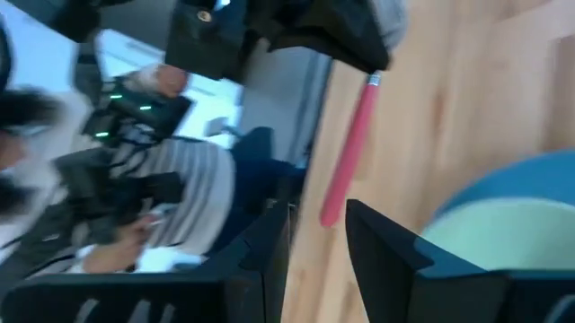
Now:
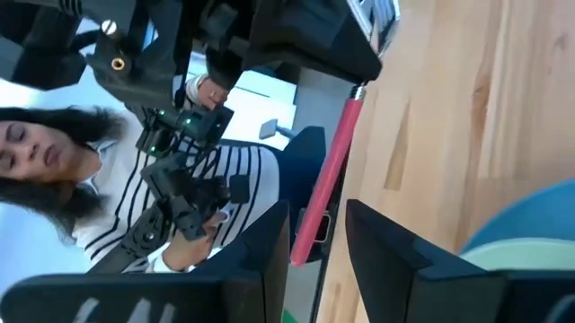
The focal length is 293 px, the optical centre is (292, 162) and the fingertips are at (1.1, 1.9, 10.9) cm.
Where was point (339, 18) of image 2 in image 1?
[365, 13]
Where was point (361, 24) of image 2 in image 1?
[382, 21]
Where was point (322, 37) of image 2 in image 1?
[354, 27]
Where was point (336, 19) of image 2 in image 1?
[363, 14]
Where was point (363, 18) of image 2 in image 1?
[386, 15]
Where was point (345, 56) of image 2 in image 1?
[366, 46]
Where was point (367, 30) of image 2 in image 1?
[387, 26]
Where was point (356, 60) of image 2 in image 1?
[373, 51]
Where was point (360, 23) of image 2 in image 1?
[381, 20]
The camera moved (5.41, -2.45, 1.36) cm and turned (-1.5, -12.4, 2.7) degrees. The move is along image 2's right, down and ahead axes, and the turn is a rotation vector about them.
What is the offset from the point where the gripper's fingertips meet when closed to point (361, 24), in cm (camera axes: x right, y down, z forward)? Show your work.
Match in image 1: (382, 21)
Lens distortion: small
Without the rotation = (382, 21) rotated by (1.5, 12.4, -2.7) degrees = (451, -9)
Parallax in x = 451 - 361 = 90 px
Pixels from centre = 451 - 292 = 159 px
Depth = (focal length · move right - pixels from centre · move ahead) / parallax = (293 · 5.41 - 159 · 1.36) / 90 = (1585.13 - 216.24) / 90 = 1368.89 / 90 = 15.2 cm
Right of the camera = (x - centre x) · depth / focal length = (361 - 292) · 15.2 / 293 = 3.6 cm
Down from the camera = (y - centre y) · depth / focal length = (24 - 162) · 15.2 / 293 = -7.2 cm
From the fingertips = (right, down, depth) - fingertips = (3.6, -7.2, 15.2) - (1.1, 1.9, 10.9) = (2.5, -9.1, 4.3) cm
Is that point where the fingertips would close? no
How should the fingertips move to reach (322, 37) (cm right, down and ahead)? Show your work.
Match in image 1: (354, 27)
Lens distortion: small
Without the rotation = (354, 27) rotated by (1.5, 12.4, -2.7) degrees = (418, 3)
Parallax in x = 418 - 322 = 96 px
Pixels from centre = 418 - 292 = 126 px
Depth = (focal length · move right - pixels from centre · move ahead) / parallax = (293 · 5.41 - 126 · 1.36) / 96 = (1585.13 - 171.36) / 96 = 1413.77 / 96 = 14.7 cm
Right of the camera = (x - centre x) · depth / focal length = (322 - 292) · 14.7 / 293 = 1.5 cm
Down from the camera = (y - centre y) · depth / focal length = (37 - 162) · 14.7 / 293 = -6.3 cm
From the fingertips = (right, down, depth) - fingertips = (1.5, -6.3, 14.7) - (1.1, 1.9, 10.9) = (0.4, -8.2, 3.8) cm
Is that point where the fingertips would close? no
